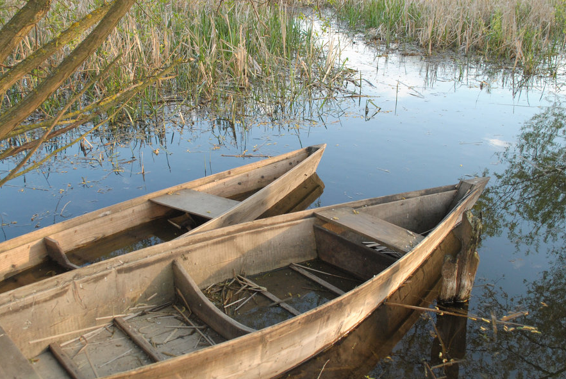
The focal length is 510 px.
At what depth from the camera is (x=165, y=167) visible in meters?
6.86

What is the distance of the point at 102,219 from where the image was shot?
4.79 metres

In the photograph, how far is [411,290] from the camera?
15.2ft

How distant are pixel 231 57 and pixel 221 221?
194 inches

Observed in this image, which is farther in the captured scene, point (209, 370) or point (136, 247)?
point (136, 247)

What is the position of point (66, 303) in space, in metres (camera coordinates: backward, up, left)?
(-3.37, -0.76, 1.43)

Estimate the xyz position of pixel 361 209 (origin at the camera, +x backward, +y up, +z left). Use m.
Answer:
(-4.85, -0.19, -0.74)

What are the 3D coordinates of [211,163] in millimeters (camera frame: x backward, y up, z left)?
(-7019, 362, 981)

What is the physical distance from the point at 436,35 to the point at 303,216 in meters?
9.16

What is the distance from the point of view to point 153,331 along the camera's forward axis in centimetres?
360

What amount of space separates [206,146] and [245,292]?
3.73 meters

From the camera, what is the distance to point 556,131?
26.7ft

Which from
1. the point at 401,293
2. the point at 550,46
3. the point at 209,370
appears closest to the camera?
the point at 209,370

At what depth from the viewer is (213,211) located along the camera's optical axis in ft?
16.5

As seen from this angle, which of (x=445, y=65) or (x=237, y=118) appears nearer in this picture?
(x=237, y=118)

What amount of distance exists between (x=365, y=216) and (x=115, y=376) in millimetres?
2769

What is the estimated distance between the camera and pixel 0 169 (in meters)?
6.48

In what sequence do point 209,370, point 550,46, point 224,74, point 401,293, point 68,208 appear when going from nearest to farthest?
1. point 209,370
2. point 401,293
3. point 68,208
4. point 224,74
5. point 550,46

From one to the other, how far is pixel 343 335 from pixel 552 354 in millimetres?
1571

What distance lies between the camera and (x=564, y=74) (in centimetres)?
1091

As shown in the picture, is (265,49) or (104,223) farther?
(265,49)

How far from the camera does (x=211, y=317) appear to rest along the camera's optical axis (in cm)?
354

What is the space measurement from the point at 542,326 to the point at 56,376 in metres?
3.65
